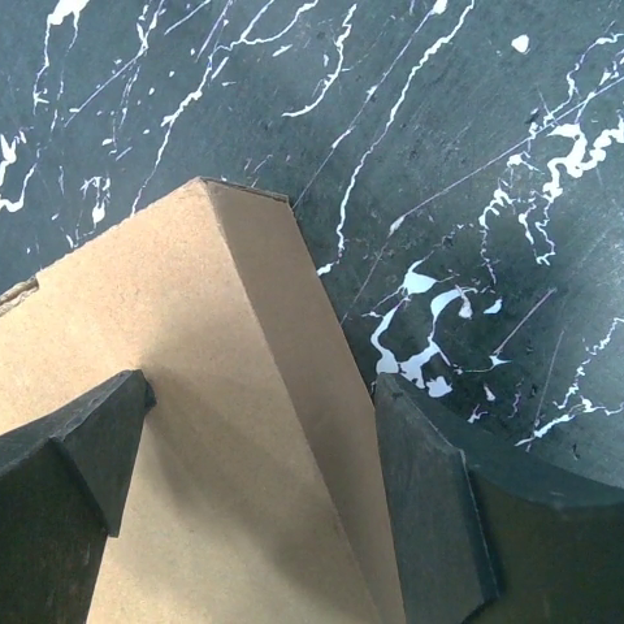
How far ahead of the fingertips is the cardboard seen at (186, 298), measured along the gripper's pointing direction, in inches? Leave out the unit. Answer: 0.6
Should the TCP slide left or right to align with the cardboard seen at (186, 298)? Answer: left
